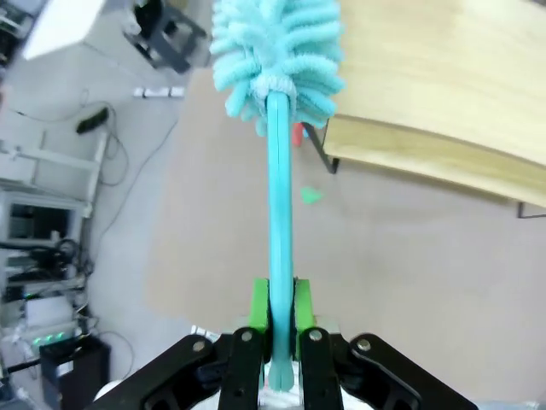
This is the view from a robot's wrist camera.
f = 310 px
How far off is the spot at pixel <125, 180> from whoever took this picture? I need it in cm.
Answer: The camera is 181.7 centimeters from the spot at pixel <125, 180>.
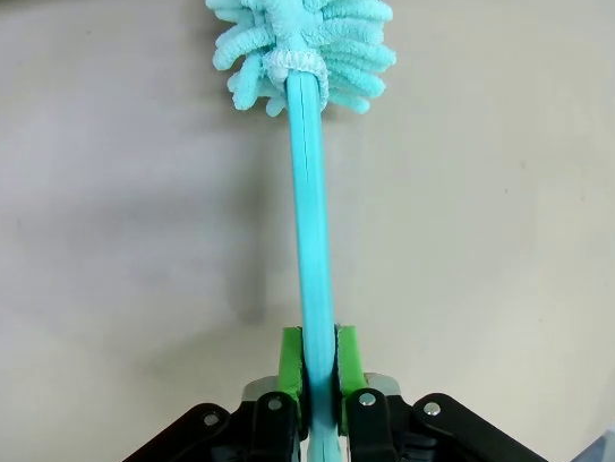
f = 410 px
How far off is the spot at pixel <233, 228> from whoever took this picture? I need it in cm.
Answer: The camera is 19.2 centimeters from the spot at pixel <233, 228>.
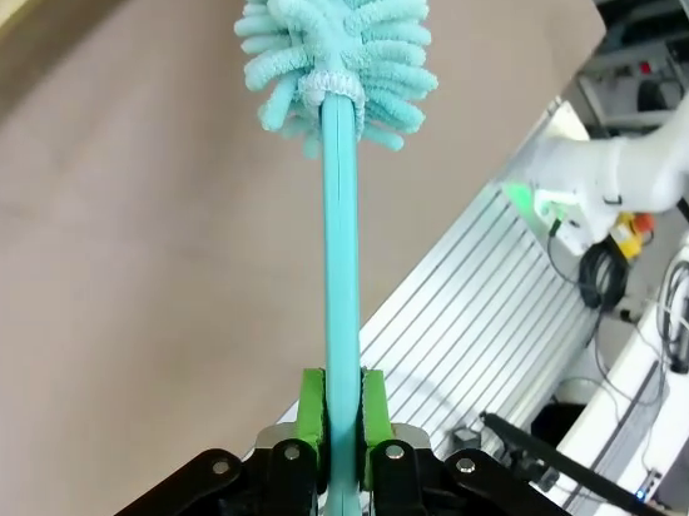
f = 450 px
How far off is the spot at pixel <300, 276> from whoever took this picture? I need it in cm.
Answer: The camera is 45.6 centimeters from the spot at pixel <300, 276>.
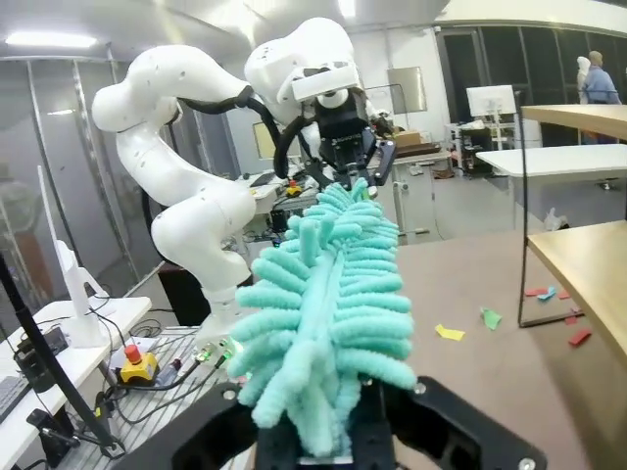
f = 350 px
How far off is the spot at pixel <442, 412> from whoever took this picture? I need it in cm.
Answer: The camera is 8.1 centimeters from the spot at pixel <442, 412>.
